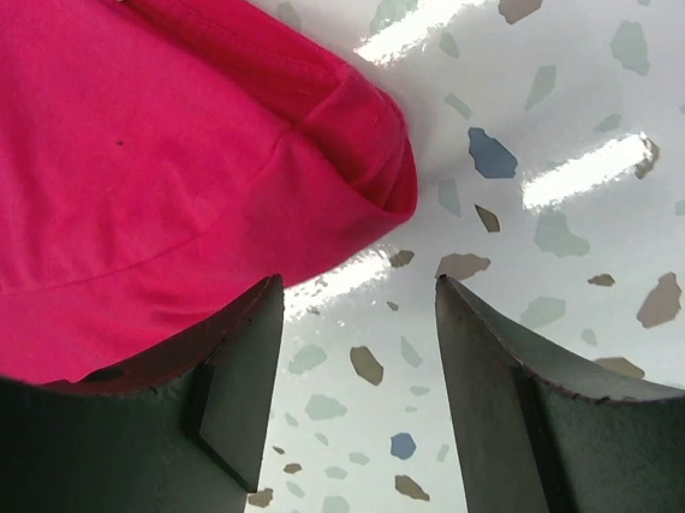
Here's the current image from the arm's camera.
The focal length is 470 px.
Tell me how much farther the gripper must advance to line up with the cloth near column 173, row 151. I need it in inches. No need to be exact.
Around 2 inches
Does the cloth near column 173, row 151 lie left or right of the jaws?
Left
